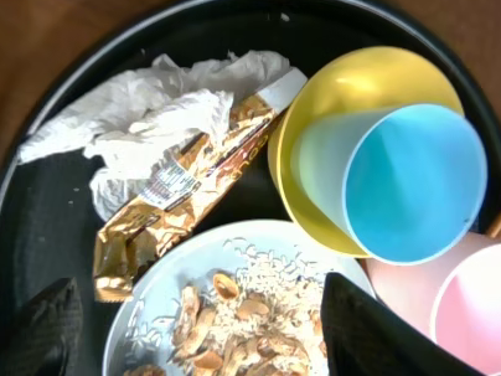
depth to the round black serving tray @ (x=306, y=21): 26 centimeters
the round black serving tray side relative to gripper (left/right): right
